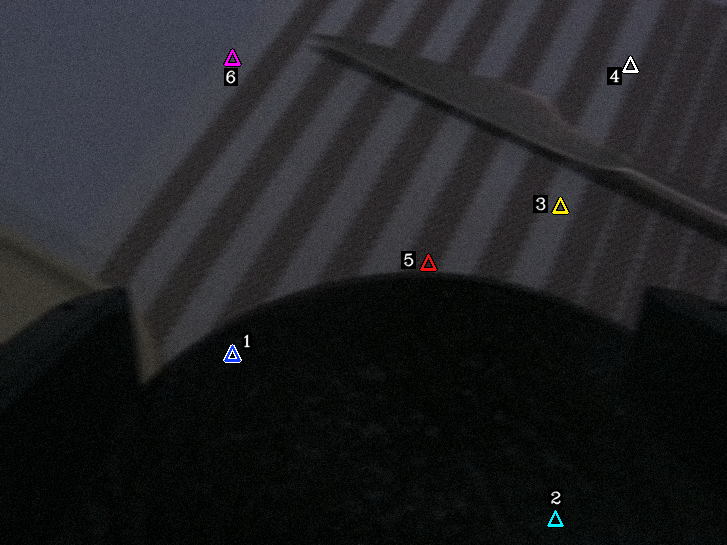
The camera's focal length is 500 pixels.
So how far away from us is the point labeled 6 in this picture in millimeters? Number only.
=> 199
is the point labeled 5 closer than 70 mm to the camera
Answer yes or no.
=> no
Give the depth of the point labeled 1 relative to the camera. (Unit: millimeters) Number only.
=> 136
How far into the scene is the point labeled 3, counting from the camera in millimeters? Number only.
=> 178
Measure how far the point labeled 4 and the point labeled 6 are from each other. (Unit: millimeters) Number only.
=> 159
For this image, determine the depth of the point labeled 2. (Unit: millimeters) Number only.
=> 131
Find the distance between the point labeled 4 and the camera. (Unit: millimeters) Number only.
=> 202
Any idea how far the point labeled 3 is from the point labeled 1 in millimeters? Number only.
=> 123
